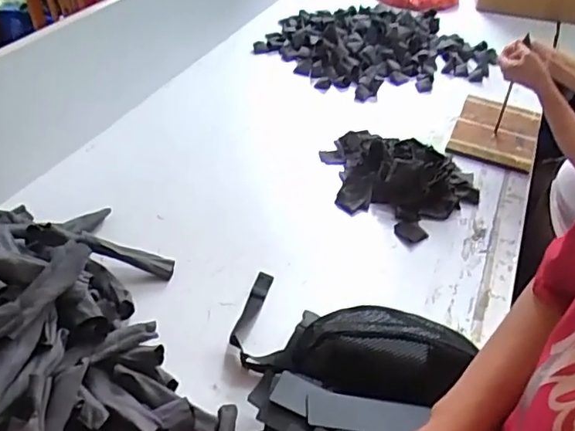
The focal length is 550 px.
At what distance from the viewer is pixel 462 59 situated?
1.602m

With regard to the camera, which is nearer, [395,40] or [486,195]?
[486,195]

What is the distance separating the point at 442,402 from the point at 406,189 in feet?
2.143

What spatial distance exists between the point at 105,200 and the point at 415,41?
0.988 m

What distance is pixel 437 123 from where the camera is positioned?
134.0cm

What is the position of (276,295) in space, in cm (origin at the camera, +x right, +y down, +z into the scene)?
(-1.8, 12.8, 88.9)

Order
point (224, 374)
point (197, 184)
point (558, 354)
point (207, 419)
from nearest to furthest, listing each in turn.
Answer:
point (558, 354), point (207, 419), point (224, 374), point (197, 184)

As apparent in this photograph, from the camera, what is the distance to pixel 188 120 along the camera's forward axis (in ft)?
4.701

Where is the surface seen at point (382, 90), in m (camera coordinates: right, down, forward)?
(0.244, -0.322, 1.434)

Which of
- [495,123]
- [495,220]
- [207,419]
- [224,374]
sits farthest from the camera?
[495,123]

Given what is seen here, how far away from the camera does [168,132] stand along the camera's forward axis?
1.403 m

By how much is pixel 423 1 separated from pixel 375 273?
1329 mm

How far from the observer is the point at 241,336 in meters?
0.798

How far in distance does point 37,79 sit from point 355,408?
943mm

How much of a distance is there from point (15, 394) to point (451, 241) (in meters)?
0.743

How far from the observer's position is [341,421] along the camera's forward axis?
65.2 centimetres

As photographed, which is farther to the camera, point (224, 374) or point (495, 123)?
point (495, 123)

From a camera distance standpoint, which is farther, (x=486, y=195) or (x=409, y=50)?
(x=409, y=50)

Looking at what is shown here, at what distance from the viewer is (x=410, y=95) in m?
1.430

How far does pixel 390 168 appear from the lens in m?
1.091

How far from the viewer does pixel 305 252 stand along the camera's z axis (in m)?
0.989

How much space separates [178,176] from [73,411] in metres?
0.895

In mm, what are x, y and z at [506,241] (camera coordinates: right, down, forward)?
(405, 48, 1029)
